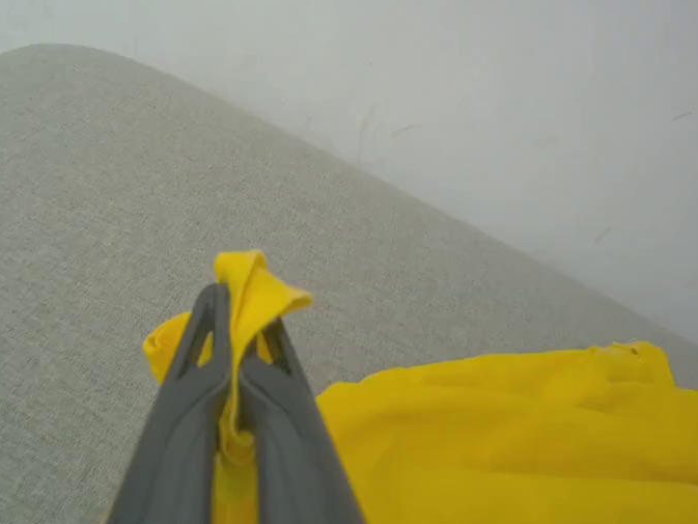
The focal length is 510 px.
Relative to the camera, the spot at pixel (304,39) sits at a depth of 510 mm.
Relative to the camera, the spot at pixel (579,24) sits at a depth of 460 mm.
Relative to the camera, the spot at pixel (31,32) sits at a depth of 559 mm.
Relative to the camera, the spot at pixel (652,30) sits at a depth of 452 mm.
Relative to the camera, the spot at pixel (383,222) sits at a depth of 394 mm.
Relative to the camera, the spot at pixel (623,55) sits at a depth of 468 mm.
